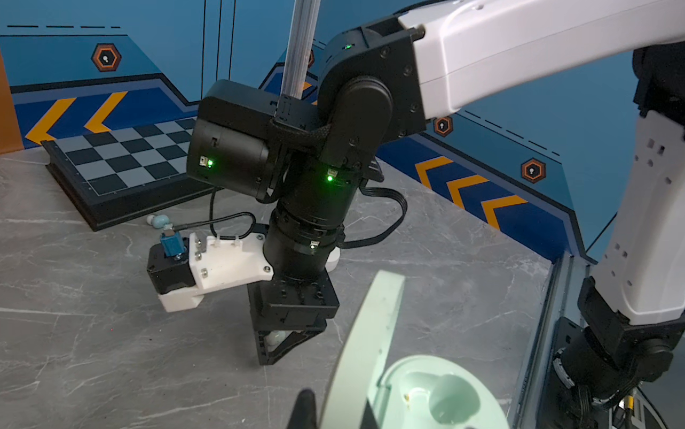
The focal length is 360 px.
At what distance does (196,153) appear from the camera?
0.786 feet

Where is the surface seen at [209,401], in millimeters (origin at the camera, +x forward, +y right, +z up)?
(331, -123, -160)

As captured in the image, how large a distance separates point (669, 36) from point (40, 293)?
0.552m

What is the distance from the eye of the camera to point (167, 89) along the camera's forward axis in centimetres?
68.9

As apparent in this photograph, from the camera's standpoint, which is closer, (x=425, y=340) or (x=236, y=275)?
(x=236, y=275)

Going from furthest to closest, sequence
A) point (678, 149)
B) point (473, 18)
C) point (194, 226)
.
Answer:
point (194, 226) > point (678, 149) > point (473, 18)

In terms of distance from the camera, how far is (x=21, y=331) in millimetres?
328

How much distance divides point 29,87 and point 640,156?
0.750 metres

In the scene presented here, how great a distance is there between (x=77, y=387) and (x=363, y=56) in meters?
0.346

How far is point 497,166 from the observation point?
745mm

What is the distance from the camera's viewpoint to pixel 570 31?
0.698 ft

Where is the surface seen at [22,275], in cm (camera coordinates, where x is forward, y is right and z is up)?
(36.9, -33.7, -6.0)

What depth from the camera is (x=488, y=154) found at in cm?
74.7

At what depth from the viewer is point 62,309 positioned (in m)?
0.354

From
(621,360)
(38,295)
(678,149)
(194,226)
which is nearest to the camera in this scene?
(678,149)

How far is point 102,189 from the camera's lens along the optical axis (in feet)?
1.454

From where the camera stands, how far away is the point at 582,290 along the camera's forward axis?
0.429 m

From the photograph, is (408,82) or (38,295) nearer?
(408,82)

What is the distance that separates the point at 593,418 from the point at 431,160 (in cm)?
52.4

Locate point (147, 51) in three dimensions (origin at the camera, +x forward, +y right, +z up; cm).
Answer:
(62.1, -34.9, 27.1)

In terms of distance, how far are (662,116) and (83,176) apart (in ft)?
1.981

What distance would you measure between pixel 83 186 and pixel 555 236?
31.63 inches
